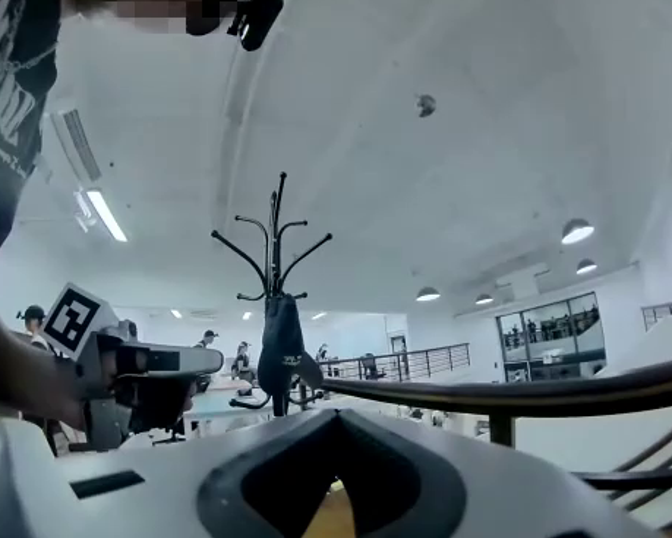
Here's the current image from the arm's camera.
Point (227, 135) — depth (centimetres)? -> Roughly 232.8 centimetres
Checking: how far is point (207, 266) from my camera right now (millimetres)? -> Roughly 4147 millimetres
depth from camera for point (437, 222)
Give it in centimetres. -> Roughly 401.7 centimetres
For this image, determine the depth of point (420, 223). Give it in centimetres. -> Roughly 408.2 centimetres
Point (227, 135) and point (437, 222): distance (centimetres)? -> Roughly 365.9 centimetres
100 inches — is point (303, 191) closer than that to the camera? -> No
